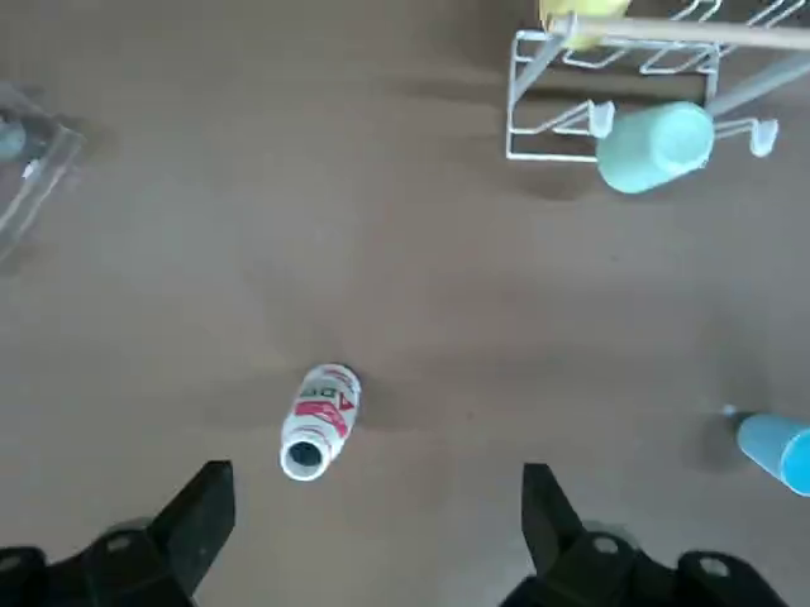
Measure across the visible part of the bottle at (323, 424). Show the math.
Physical size ≈ 5.8 cm
Edge pixels: (290, 409), (349, 436)
Size in pixels = √((349 − 290)² + (436 − 409)²) = 65 px
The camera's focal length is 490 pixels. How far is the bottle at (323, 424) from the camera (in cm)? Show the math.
Depth = focal length × physical size ÷ size in pixels = 490 × 5.8 ÷ 65 = 43.7 cm
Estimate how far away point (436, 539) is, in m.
0.604
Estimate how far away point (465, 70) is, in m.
0.537
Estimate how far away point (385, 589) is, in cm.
61.0
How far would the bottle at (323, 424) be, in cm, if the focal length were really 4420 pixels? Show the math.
Depth = focal length × physical size ÷ size in pixels = 4420 × 5.8 ÷ 65 = 394.4 cm
